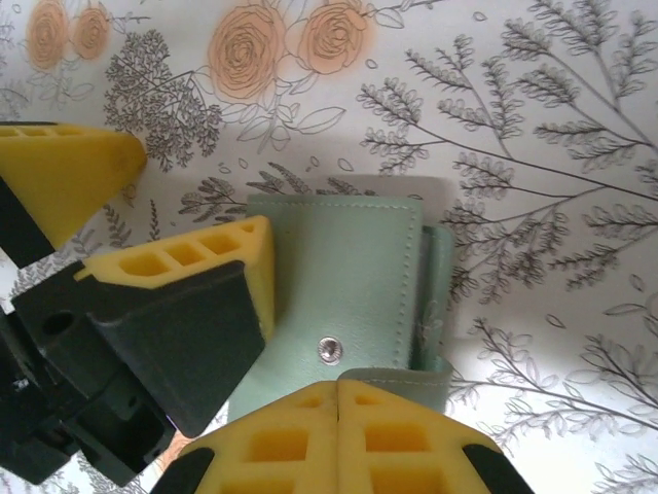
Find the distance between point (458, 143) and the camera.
13.2 cm.
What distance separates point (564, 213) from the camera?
11.9 cm.
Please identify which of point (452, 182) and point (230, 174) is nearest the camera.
Point (452, 182).
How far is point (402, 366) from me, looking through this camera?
12.6 cm.
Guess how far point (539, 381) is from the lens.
12.4 cm.
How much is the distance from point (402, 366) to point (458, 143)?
7.4 cm.
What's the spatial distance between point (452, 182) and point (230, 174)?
9.4 cm.
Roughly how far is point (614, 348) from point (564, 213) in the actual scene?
4.1 cm.
